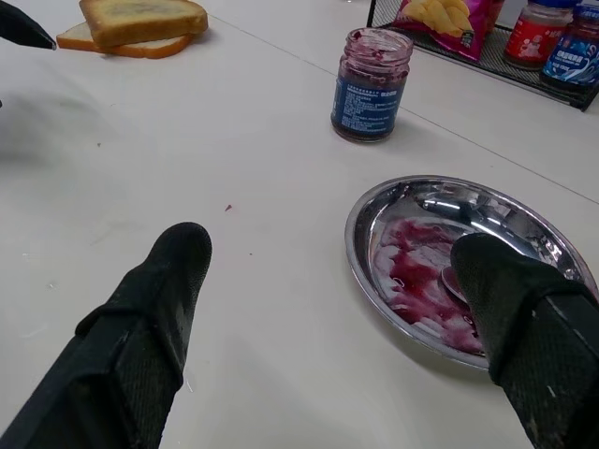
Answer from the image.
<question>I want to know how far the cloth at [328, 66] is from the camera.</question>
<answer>I don't see any cloth in this image.</answer>
<question>What's the distance to the surface at [416, 292] from the camera position?</question>
<answer>about 8.5 in</answer>
<question>How far away does the dish at [412, 192] sit from the point where this was shot?</question>
<answer>about 10.3 in</answer>
<question>Tell me the distance between the camera and the surface at [117, 155].</question>
<answer>about 11.4 in</answer>
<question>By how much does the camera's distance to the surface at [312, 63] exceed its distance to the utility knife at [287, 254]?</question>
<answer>I can't tell, because I don't see any utility knife.</answer>
